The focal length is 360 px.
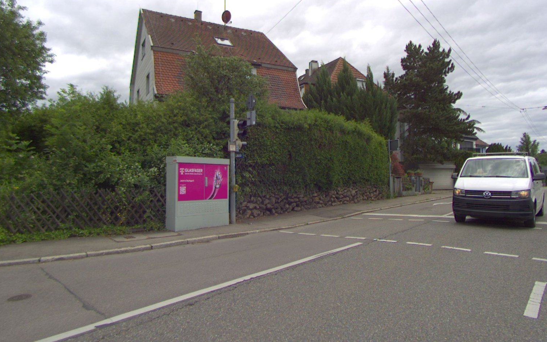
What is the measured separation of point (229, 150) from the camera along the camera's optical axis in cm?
1106

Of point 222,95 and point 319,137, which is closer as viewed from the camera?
point 222,95

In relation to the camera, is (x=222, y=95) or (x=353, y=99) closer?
(x=222, y=95)

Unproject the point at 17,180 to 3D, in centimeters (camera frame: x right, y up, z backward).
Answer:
(-635, -24, -850)

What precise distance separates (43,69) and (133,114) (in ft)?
11.3

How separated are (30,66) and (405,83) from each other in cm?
2817

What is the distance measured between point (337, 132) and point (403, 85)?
1848 cm

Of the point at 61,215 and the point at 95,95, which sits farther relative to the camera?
the point at 95,95

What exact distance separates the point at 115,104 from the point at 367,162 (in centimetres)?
1272

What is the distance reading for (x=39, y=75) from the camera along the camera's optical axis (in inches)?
455

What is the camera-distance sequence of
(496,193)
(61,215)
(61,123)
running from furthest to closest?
1. (496,193)
2. (61,123)
3. (61,215)

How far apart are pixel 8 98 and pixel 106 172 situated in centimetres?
531

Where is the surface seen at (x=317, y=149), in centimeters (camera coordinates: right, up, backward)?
(175, 84, -1470)

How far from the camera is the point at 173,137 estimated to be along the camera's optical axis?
1091 centimetres

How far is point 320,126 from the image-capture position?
14.5m

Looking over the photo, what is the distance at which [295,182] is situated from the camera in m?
14.2

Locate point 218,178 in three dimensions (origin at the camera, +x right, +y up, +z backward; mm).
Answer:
(-1636, -214, -10453)

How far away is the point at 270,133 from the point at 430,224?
18.7 feet

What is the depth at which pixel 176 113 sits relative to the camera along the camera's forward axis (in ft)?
35.9

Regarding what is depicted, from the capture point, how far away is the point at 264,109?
42.9 ft

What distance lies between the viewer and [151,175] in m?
10.2

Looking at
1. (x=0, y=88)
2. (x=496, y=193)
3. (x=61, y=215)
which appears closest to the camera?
(x=61, y=215)

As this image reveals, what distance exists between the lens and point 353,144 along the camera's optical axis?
56.9ft
